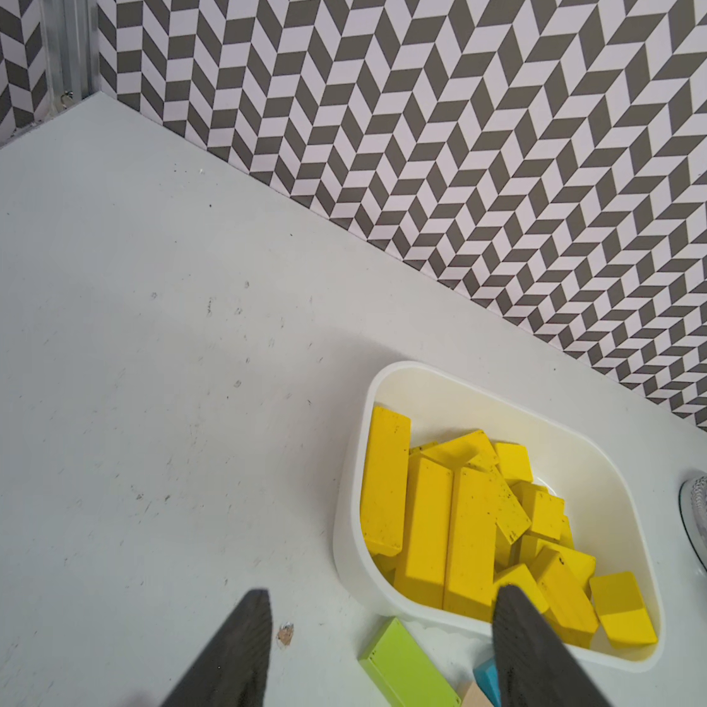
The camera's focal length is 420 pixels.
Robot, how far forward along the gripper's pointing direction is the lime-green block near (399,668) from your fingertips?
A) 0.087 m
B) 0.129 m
A
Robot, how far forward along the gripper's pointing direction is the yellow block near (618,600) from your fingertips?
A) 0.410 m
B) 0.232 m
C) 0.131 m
C
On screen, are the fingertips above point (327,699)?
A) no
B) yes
B
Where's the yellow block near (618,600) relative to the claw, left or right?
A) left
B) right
B
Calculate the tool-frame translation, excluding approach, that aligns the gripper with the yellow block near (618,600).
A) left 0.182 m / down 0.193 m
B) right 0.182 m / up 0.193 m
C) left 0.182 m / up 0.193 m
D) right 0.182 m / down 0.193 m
D
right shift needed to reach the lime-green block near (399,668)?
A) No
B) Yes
B
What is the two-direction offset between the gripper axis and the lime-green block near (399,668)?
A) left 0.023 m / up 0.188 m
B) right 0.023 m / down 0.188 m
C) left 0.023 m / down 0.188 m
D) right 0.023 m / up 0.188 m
B
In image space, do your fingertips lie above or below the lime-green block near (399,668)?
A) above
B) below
A
